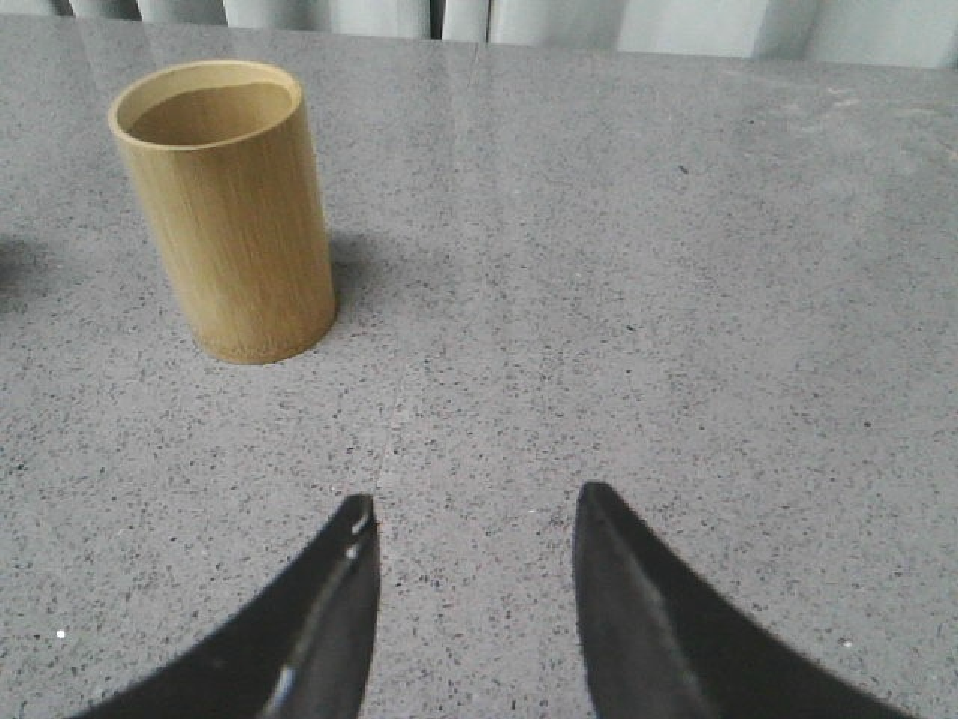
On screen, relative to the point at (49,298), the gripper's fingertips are lower.
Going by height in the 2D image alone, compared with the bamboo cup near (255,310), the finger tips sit lower.
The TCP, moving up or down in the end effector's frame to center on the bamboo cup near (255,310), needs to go 4.0 centimeters down.
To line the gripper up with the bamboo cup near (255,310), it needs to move 11.1 centimeters to the left.
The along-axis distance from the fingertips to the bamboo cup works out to 24.1 centimeters.
